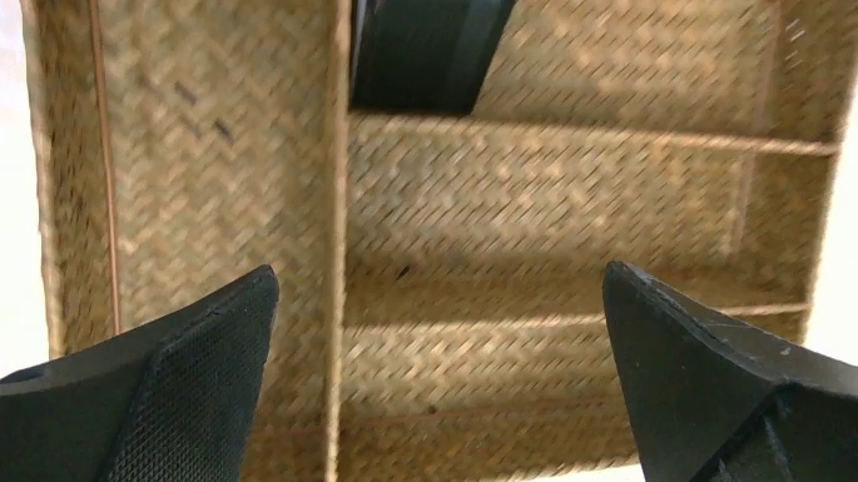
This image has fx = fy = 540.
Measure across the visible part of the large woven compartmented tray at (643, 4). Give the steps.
Physical span ≈ 36.0 cm
Opposite edges: (40, 204), (826, 204)
Span in the image = 826 − 40 = 786 px
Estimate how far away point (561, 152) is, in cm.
29.6
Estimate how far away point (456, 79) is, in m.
0.24
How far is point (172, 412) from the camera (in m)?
0.09
